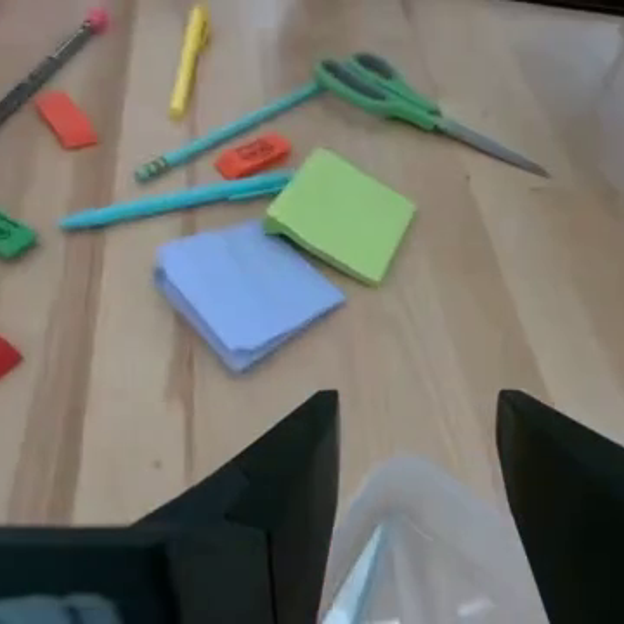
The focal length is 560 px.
On the wrist camera, does the arm need to shift up or down to be pointed dead at the green-handled scissors at pixel (363, 78)?
up
In gripper-forward terms, how far away is the green-handled scissors at pixel (363, 78) from the tips?
36.3 centimetres
Relative to where the hand is now, is the green-handled scissors at pixel (363, 78) left or right?
left
